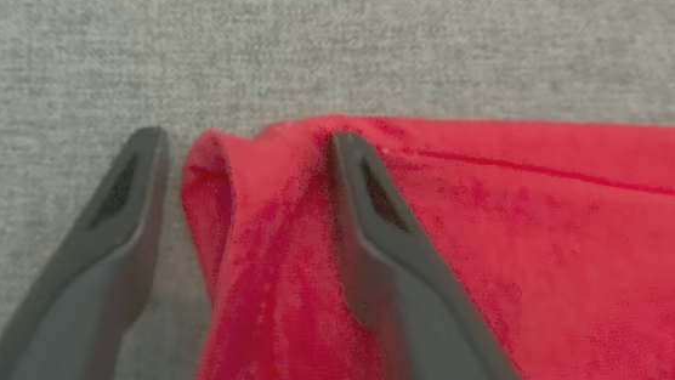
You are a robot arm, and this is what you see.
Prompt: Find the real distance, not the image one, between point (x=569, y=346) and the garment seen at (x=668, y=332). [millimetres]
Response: 17 mm

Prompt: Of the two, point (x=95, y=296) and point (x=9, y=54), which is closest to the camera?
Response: point (x=95, y=296)

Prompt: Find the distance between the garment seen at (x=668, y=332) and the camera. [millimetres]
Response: 107 mm

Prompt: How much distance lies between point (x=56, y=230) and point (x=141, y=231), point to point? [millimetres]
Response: 24 mm

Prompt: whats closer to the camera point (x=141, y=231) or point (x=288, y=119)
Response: point (x=141, y=231)

